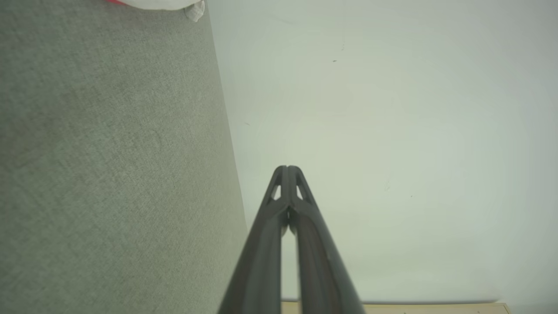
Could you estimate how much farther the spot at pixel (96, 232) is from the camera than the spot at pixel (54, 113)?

~2.9 cm

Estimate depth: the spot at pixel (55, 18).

~10.4 cm

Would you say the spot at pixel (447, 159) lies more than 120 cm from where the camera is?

nope

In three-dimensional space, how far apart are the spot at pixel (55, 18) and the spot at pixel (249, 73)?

~41.6 cm

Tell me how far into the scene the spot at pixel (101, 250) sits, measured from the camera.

~14.2 cm

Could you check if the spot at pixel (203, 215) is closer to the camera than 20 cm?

nope

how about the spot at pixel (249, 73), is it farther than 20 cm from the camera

yep

